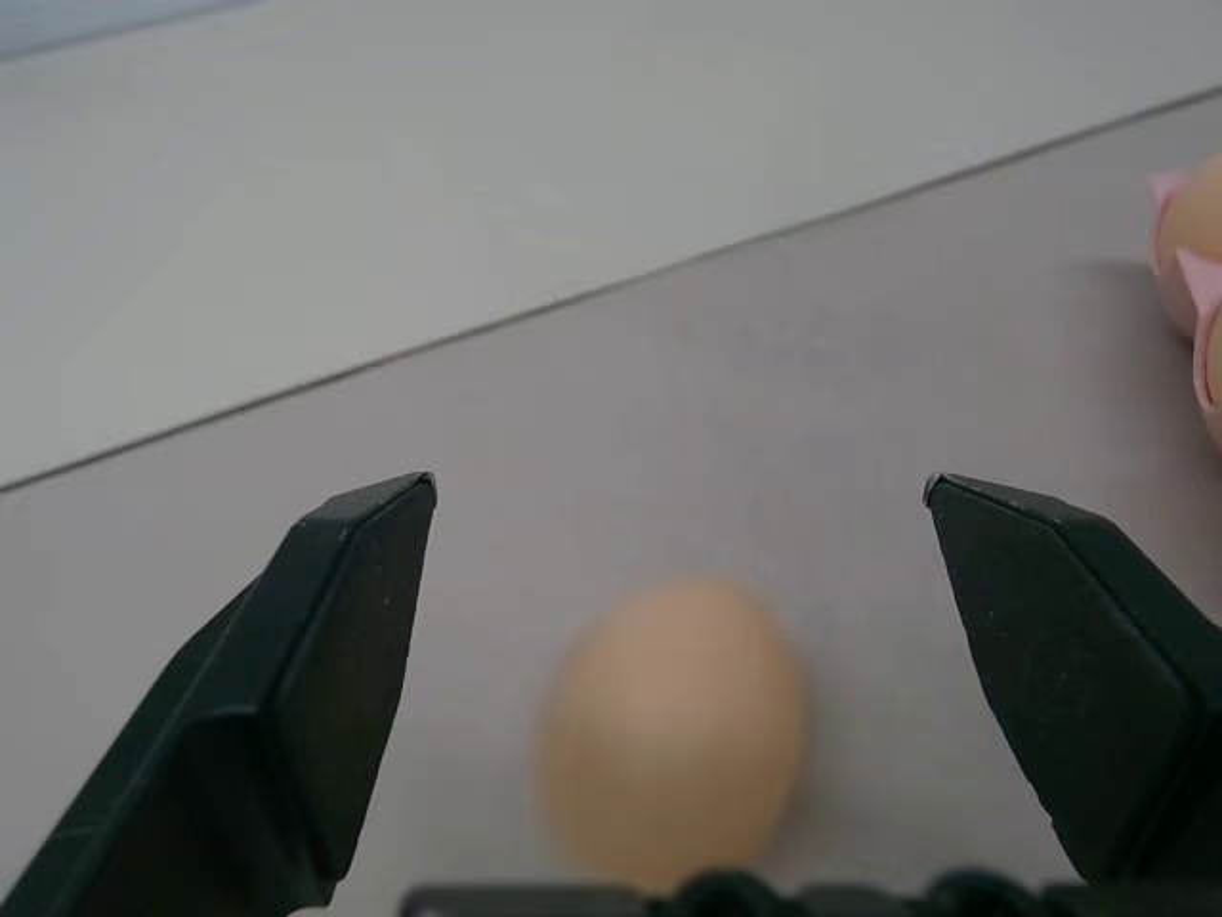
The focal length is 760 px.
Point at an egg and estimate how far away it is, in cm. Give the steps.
Position in the image: (673, 730)
Opposite edges: (539, 738), (804, 738)
Size in pixels = 804 − 539 = 265 px
Actual size ≈ 4.1 cm
Depth = focal length × actual size ÷ size in pixels = 760 × 4.1 ÷ 265 = 11.8 cm
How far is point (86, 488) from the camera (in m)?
0.202
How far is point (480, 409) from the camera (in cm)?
20.2
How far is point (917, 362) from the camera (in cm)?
19.4
